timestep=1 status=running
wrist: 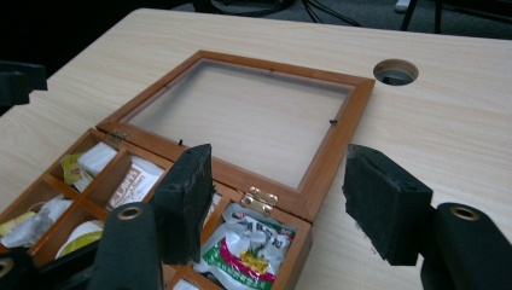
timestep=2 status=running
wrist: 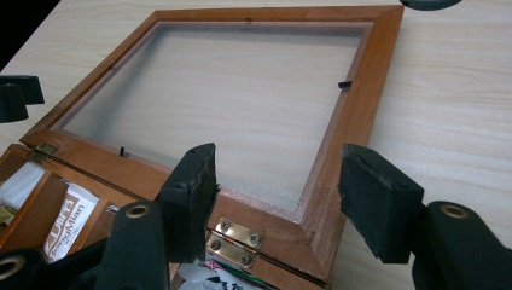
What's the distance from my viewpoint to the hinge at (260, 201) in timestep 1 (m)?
The hinge at (260, 201) in timestep 1 sits about 0.197 m away.
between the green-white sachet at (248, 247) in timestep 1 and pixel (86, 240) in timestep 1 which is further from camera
Pixel (86, 240) in timestep 1 is farther.
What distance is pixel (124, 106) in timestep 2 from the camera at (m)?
Somewhere near 0.265 m.
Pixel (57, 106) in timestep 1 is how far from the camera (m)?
Close to 0.416 m.
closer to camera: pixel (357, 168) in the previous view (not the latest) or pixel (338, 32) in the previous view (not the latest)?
The nearer one is pixel (357, 168) in the previous view (not the latest).
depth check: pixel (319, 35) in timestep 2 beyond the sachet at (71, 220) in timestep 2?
yes
